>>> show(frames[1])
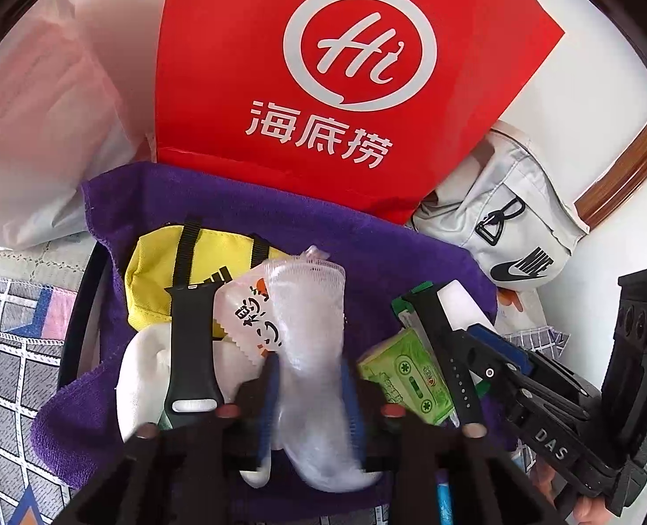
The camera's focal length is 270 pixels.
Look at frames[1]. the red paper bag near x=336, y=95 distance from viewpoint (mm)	141
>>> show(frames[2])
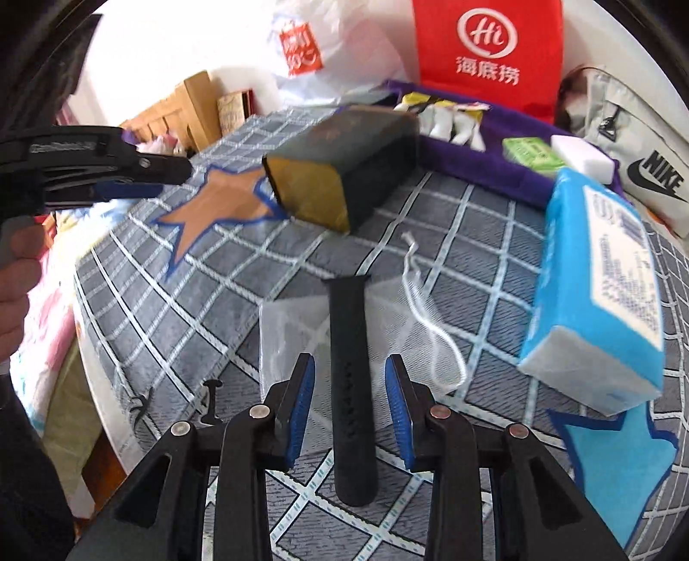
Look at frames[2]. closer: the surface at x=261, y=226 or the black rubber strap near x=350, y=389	black rubber strap near x=350, y=389
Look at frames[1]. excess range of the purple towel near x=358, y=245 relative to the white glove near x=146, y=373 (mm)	132
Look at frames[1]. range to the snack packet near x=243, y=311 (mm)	133
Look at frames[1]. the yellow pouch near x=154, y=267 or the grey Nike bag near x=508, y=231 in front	yellow pouch
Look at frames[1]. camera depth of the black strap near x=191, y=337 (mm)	112
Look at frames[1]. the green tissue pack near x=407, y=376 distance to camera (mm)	161
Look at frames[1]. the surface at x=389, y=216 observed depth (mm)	238
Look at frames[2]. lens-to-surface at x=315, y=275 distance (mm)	179
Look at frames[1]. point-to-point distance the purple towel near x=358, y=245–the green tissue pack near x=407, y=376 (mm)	114
